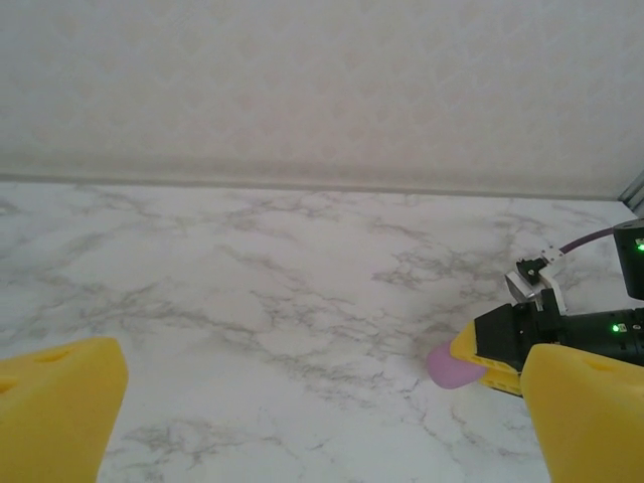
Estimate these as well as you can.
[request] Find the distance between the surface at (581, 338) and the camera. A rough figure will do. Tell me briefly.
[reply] The camera is 0.32 m from the surface at (581, 338).
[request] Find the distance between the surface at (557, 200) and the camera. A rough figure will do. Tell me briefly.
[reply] The camera is 0.71 m from the surface at (557, 200).
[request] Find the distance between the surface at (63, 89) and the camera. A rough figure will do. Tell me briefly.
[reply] The camera is 0.46 m from the surface at (63, 89).
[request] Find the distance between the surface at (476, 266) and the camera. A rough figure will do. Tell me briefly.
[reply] The camera is 0.55 m from the surface at (476, 266).
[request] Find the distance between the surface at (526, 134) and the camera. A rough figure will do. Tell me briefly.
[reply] The camera is 0.63 m from the surface at (526, 134).
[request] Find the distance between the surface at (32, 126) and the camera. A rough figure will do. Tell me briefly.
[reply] The camera is 0.49 m from the surface at (32, 126).
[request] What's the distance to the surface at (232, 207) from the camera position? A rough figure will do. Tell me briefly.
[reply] Estimated at 0.54 m.
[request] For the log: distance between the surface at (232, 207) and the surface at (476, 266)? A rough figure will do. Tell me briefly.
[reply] Approximately 0.35 m.
